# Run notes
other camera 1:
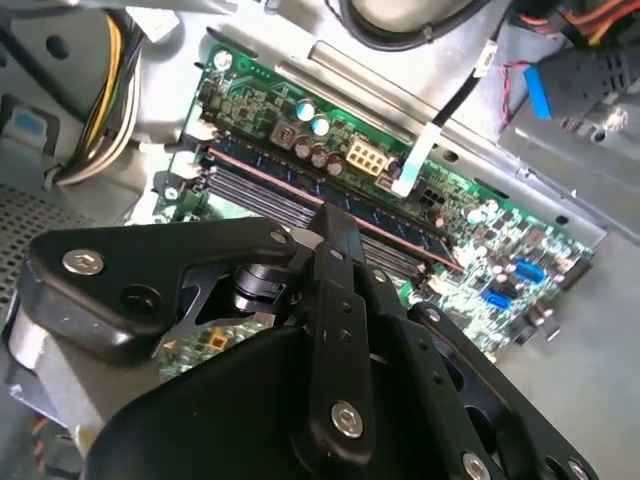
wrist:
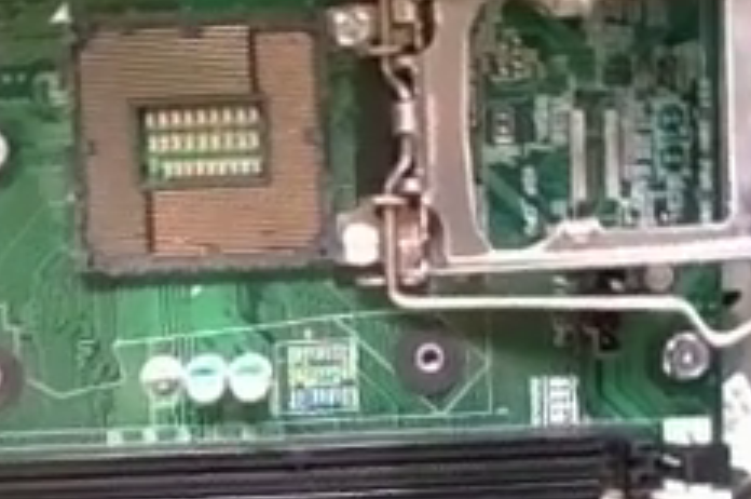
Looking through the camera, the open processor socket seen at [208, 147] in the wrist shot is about eight inches away.
